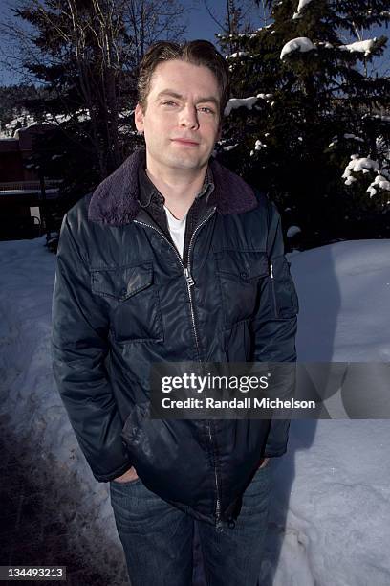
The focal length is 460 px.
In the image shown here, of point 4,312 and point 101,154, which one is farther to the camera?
point 101,154

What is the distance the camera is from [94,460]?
5.95 feet

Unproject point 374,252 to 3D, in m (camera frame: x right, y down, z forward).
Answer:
(2.06, -0.47, 5.31)

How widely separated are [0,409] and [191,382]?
3.88m

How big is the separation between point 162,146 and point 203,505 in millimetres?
1354

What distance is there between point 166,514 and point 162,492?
0.48ft

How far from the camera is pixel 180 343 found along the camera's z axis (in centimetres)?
172

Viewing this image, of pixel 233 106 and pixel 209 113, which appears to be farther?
pixel 233 106

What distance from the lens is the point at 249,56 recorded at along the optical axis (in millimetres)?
8734

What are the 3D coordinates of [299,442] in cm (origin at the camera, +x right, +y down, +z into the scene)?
(63, 91, 281)

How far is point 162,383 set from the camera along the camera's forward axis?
1.75 metres

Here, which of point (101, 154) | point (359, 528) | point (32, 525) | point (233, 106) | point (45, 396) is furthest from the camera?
point (101, 154)

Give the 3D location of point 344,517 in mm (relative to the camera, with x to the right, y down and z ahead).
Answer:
(740, 1108, 2289)

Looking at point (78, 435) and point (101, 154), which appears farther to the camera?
point (101, 154)

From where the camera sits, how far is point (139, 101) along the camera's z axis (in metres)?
1.81

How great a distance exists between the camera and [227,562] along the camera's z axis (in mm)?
1946

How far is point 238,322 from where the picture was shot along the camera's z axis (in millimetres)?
1790

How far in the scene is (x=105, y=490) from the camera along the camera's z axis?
3414mm

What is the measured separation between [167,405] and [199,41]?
1.35 metres

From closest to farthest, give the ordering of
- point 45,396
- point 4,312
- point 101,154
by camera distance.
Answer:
point 45,396, point 4,312, point 101,154

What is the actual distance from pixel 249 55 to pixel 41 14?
5.53 m

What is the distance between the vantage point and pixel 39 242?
47.0ft

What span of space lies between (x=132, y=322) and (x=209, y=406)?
0.42m
